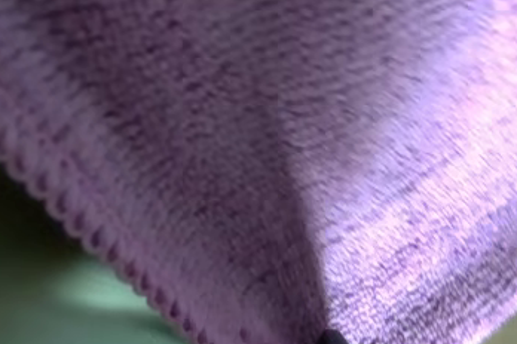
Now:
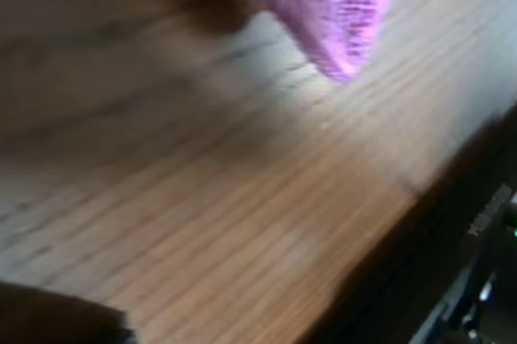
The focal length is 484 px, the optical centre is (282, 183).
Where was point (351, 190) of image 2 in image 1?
out of view
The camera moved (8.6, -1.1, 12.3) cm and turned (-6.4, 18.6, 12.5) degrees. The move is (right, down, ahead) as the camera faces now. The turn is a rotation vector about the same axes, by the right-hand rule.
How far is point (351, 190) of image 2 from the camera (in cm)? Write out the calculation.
Match in image 1: out of view, so can't triangulate
Estimated depth ≈ 15.1 cm
